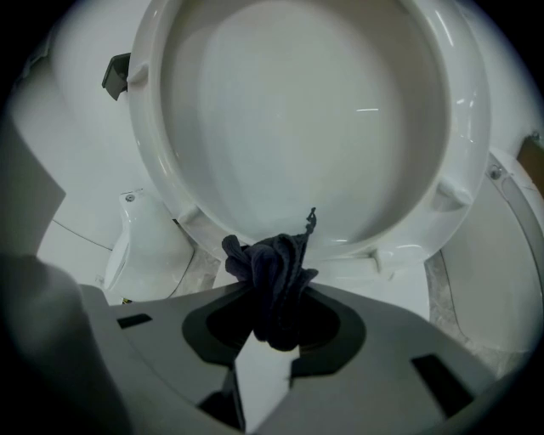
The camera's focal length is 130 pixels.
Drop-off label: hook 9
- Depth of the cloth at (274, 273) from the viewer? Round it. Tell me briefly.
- The cloth at (274, 273) sits about 0.09 metres away.
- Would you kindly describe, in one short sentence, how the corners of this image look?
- The corners are dark, with a rounded vignette like that of a wide-angle lens.
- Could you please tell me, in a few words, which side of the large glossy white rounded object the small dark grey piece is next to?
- Its upper left side
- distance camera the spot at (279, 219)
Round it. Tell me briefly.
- It's 0.18 metres away.
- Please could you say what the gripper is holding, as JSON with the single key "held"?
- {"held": "bunched dark navy cloth"}
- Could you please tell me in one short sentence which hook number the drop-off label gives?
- The drop-off label gives hook 9.
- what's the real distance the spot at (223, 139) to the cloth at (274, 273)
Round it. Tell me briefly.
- Close to 0.14 metres.
